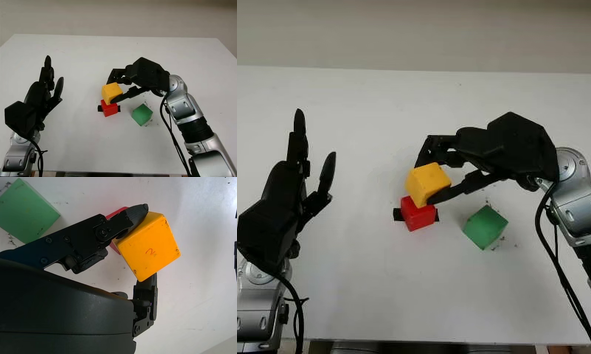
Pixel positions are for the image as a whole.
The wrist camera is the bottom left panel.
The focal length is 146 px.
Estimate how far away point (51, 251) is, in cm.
7.4
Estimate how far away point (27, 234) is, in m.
0.149
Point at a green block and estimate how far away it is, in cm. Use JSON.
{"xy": [24, 210], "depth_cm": 14.0}
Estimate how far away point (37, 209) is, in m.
0.144
